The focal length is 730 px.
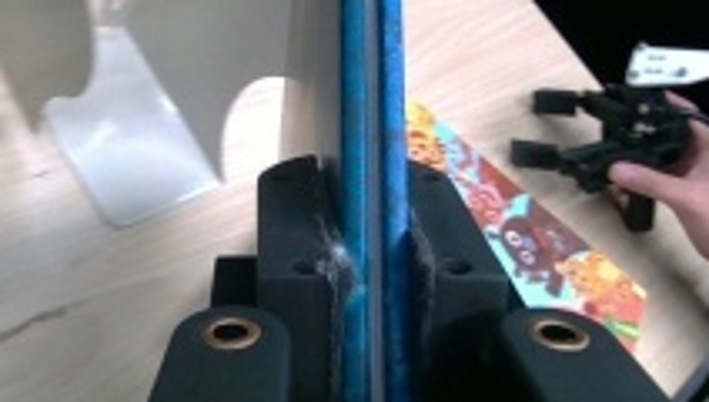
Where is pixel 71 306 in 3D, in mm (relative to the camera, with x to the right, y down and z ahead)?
(-154, 58, 385)

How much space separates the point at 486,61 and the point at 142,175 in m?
0.386

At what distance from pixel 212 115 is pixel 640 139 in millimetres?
354

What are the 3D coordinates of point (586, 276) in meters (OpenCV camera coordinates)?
(0.174, 0.056, 0.571)

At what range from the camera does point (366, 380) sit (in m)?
0.082

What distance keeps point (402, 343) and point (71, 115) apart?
0.408 metres

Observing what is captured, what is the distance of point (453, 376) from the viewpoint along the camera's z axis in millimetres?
81

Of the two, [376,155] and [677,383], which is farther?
[677,383]

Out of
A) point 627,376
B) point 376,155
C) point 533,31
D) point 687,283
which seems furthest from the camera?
point 533,31

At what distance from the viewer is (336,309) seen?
0.083m

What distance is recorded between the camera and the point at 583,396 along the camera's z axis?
65 mm

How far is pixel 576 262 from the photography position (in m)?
0.573

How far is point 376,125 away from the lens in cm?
9.1

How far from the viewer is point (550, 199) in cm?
64.7

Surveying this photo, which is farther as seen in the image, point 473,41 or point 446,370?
point 473,41

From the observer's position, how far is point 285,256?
3.29 inches

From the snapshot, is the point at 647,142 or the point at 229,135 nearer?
the point at 229,135

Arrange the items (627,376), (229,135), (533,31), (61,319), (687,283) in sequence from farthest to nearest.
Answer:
(533,31), (687,283), (229,135), (61,319), (627,376)

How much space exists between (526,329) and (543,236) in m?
0.510

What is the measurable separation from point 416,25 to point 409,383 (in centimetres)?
62.6

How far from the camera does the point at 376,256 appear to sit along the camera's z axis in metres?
0.086

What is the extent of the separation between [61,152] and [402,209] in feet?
1.267

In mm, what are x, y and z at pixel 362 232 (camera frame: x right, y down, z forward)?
(1, 4, 87)
